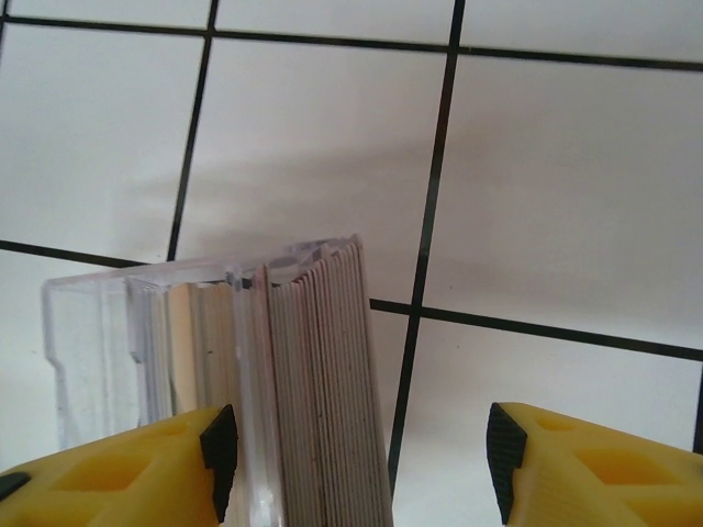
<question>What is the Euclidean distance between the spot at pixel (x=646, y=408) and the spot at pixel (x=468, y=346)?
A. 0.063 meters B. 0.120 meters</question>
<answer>A</answer>
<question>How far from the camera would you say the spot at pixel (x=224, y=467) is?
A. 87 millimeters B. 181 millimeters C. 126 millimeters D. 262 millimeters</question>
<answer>A</answer>
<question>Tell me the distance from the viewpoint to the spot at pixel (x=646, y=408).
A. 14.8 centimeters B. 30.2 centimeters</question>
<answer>A</answer>
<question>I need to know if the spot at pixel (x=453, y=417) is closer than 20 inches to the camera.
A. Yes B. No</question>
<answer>A</answer>
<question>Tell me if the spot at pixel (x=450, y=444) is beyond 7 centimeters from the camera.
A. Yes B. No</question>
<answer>A</answer>
